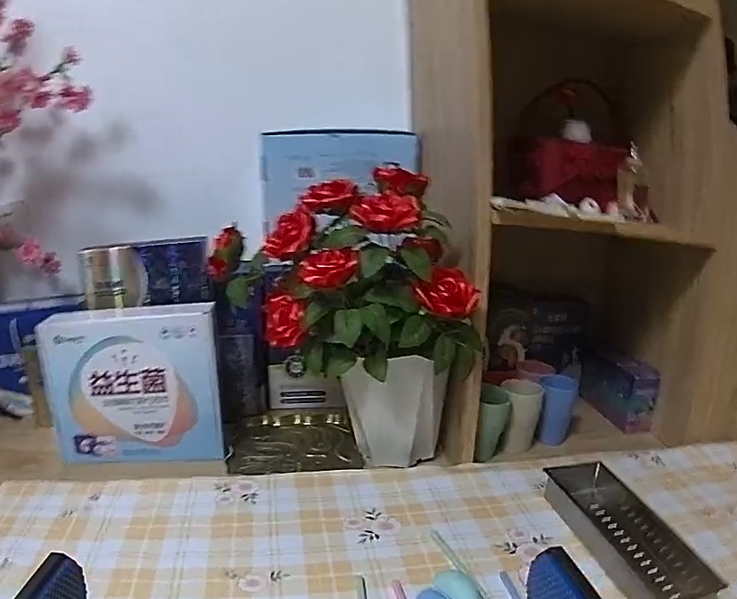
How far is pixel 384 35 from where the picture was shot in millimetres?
978

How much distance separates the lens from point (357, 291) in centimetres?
65.0

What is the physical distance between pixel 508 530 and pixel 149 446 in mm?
539

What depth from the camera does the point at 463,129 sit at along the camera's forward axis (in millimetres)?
713

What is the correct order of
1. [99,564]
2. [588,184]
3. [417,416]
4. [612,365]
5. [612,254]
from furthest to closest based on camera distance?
[612,254] > [612,365] > [588,184] > [417,416] > [99,564]

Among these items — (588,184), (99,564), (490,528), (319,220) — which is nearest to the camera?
(99,564)

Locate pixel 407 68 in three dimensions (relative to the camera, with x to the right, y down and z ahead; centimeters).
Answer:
(8.4, -45.1, 99.8)

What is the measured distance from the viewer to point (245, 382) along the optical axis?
91.7 centimetres

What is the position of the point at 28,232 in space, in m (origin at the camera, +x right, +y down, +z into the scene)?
(-0.668, -0.161, 0.944)

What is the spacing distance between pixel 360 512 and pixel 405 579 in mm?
133

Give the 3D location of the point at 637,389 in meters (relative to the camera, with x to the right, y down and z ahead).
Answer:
(0.486, 0.140, 0.889)

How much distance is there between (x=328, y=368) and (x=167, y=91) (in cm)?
63.5

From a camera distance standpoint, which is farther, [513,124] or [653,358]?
[513,124]

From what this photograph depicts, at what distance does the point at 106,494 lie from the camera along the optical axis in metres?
0.63

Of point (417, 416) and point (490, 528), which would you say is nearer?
point (490, 528)

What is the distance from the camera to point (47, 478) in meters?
0.71

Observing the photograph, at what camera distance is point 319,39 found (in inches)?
37.96

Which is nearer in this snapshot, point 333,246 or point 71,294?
point 333,246

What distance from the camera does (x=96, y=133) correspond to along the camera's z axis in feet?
3.06

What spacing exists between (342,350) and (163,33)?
714 millimetres

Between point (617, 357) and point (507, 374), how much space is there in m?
0.24

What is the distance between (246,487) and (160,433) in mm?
191

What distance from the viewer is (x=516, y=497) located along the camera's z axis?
66.2 centimetres
